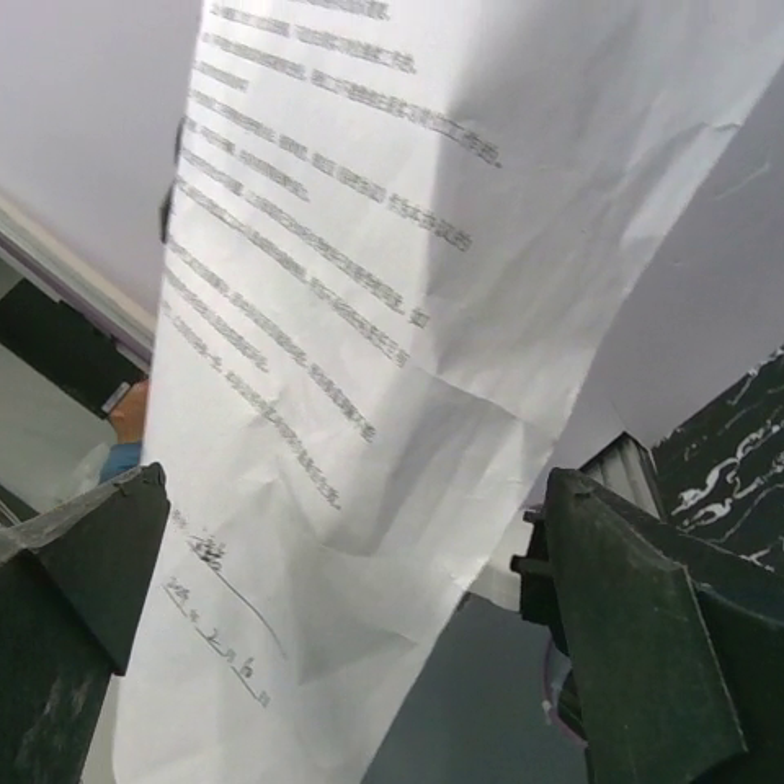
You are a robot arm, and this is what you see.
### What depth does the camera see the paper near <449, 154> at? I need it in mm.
Seen from the camera, the paper near <449, 154> lies at a depth of 134mm.

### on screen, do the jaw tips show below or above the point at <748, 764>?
In the picture, the jaw tips are above the point at <748, 764>.

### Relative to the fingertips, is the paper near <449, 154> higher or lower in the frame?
The paper near <449, 154> is higher in the frame.

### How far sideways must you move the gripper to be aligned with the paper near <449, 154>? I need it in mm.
Compared with the fingertips, the paper near <449, 154> sits off to the side by 20mm to the right.

